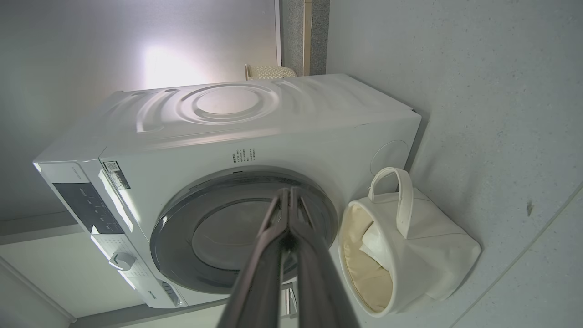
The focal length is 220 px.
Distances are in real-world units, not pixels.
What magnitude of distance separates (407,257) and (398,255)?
0.062 ft

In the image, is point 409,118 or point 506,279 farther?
point 409,118

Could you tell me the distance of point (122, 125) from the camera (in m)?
0.51

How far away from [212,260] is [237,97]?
48.0 cm

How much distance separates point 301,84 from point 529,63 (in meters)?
0.54

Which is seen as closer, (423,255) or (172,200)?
(423,255)

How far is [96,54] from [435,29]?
1398 mm

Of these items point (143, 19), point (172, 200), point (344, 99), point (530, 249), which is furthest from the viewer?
point (143, 19)

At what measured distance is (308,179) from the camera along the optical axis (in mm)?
502

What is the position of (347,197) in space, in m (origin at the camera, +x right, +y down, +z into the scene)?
(0.156, 0.088, 0.598)

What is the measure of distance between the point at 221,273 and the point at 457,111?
71.7cm

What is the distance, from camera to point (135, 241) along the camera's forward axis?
0.53 m

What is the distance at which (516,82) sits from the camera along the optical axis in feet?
1.03

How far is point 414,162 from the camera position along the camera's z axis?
557mm

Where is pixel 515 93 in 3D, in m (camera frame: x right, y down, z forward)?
(0.339, -0.106, 0.318)

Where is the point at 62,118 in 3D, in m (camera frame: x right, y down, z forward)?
(-1.170, -0.239, 1.103)

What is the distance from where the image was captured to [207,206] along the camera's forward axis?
1.617ft

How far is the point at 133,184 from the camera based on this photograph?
1.459 feet

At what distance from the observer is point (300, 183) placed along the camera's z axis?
0.49 m

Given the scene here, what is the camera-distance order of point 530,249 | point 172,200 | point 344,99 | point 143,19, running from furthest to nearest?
1. point 143,19
2. point 344,99
3. point 172,200
4. point 530,249

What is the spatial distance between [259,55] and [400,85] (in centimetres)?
95.5

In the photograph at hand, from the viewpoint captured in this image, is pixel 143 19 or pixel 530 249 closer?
pixel 530 249

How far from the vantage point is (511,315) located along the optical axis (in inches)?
14.32
